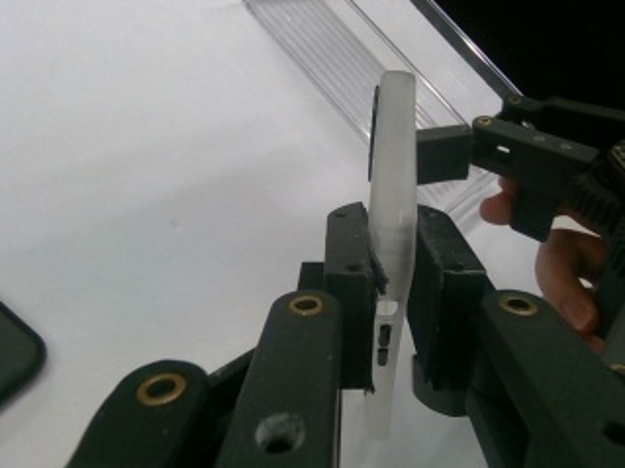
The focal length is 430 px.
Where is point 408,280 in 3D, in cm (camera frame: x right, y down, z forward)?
(2.0, 1.0, 8.7)

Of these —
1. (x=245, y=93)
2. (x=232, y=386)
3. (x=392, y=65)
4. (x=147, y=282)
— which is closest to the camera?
(x=232, y=386)

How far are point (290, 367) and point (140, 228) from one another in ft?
0.64

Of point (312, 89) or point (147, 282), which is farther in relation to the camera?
point (312, 89)

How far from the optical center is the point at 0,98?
237 millimetres

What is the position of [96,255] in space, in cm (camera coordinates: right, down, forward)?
(-10.6, 1.1, 21.6)

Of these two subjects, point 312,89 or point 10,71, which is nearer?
point 10,71

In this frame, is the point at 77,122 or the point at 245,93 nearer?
the point at 77,122

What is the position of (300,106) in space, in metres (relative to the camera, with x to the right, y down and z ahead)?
(-0.008, -0.098, 0.328)

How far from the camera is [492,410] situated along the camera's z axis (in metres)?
0.07

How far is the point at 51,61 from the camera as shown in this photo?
261 millimetres

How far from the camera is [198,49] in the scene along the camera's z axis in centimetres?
31.5

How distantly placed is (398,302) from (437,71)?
0.41 meters

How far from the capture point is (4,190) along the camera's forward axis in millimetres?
215

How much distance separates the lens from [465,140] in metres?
0.17

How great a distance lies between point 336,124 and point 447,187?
0.11m

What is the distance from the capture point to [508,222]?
0.613 feet

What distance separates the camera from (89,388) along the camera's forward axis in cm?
18.8

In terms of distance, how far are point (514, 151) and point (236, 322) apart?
15.7 cm

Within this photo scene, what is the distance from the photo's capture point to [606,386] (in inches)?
2.01

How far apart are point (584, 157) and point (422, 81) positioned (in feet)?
0.97

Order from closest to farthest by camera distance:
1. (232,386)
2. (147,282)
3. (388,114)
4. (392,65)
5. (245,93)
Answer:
(232,386), (388,114), (147,282), (245,93), (392,65)

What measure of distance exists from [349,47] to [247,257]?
24.4 centimetres
